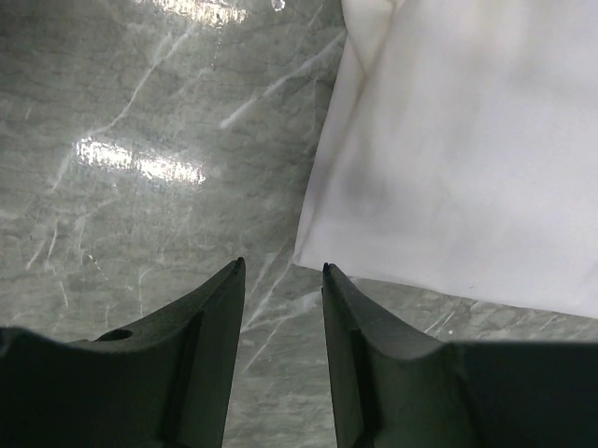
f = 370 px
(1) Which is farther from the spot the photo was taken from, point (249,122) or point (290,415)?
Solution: point (290,415)
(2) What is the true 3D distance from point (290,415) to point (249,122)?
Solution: 24.5 cm
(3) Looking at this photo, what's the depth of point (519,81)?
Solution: 20.1 cm
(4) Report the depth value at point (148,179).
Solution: 20.7 cm
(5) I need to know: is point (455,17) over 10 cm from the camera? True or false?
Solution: true
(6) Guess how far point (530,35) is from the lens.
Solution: 19.4 cm
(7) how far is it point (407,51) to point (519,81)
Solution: 6.7 cm
